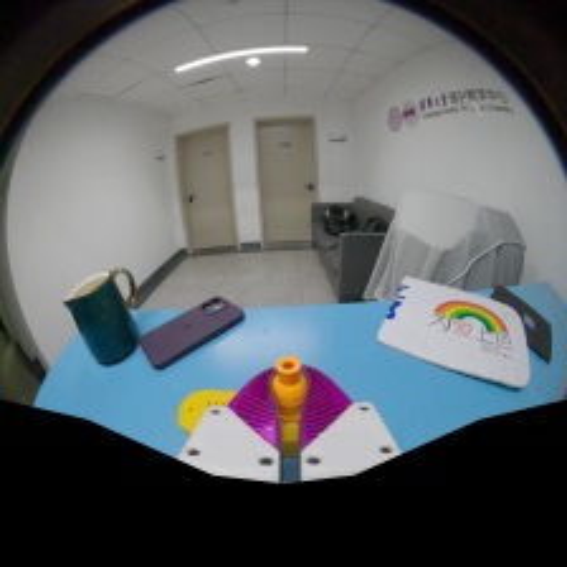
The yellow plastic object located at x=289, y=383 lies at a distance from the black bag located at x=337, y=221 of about 246.2 centimeters.
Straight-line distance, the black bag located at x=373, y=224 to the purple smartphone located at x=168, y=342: 202.4 centimeters.
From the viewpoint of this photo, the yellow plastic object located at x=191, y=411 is 16.0 centimeters away.
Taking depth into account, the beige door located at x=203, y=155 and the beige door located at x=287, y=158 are 133.5 centimeters apart.
